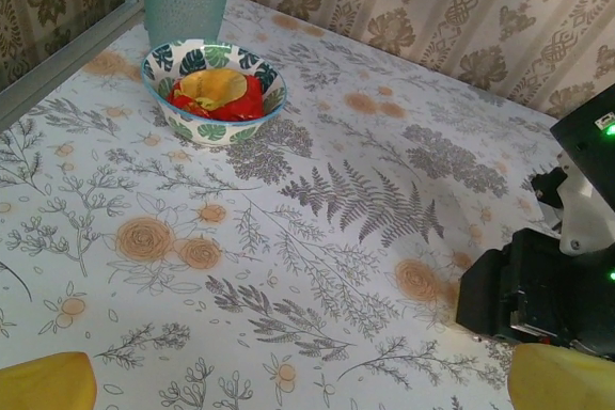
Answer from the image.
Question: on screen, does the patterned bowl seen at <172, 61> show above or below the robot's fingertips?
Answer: above

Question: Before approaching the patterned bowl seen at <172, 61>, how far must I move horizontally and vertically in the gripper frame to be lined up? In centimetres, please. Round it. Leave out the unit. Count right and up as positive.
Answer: [-11, 4]

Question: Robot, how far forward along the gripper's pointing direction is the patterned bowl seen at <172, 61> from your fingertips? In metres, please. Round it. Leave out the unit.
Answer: 0.33

